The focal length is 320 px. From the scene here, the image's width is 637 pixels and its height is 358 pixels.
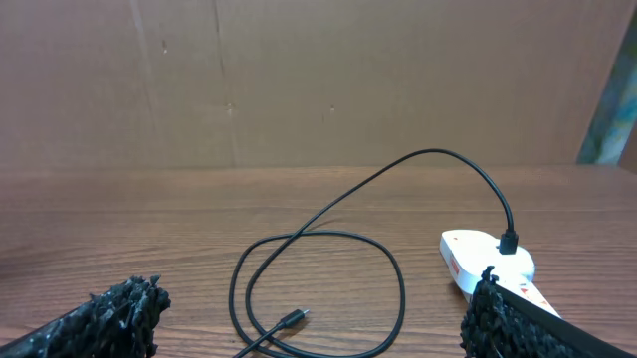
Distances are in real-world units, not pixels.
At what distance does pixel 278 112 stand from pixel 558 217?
0.48 metres

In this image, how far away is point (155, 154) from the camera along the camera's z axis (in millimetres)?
643

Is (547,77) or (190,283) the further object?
(547,77)

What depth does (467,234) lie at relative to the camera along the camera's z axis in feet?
1.16

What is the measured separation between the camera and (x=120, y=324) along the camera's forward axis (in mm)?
77

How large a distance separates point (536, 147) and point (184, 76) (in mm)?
669

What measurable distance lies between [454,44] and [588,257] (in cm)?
36.8

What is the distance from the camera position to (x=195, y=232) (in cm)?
44.6

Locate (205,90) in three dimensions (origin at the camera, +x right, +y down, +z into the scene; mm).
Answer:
(-201, -159, 589)

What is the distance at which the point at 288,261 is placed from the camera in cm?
38.7

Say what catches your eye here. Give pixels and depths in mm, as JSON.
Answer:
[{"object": "brown cardboard wall", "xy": [300, 80], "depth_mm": 575}, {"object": "socket", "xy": [478, 261], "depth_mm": 300}]

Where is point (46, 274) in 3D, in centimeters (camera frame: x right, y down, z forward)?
(-31.5, 11.4, 37.4)

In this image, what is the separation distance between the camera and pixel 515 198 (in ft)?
1.66

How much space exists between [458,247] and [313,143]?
359 millimetres

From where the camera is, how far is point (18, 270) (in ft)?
1.25

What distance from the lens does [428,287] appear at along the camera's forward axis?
344 millimetres

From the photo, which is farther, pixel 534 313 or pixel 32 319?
pixel 32 319

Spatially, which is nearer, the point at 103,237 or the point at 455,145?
the point at 103,237
